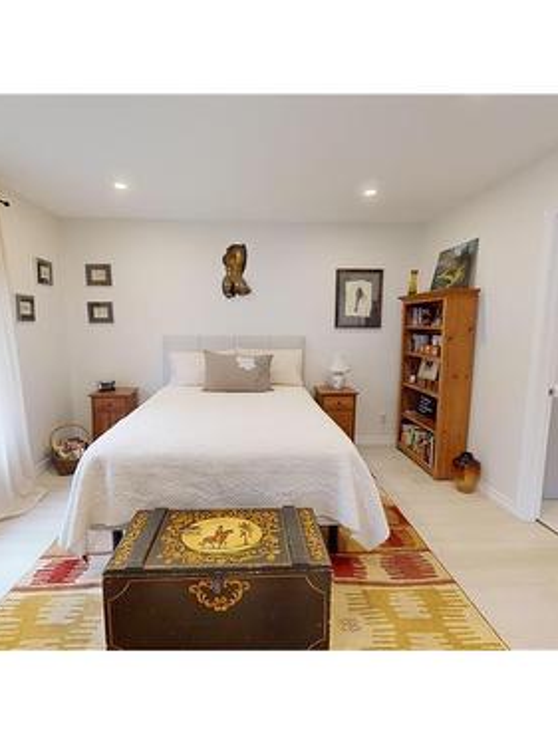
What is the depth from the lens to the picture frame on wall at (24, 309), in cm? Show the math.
Edges: (25, 294), (25, 322)
Actual span across the line of sight ≈ 22.3 cm
Apparent span = 322 - 294 = 28 px
Focal length ≈ 380 px
Depth = focal length · actual span / apparent span = 380 · 22.3 / 28 = 302.6 cm
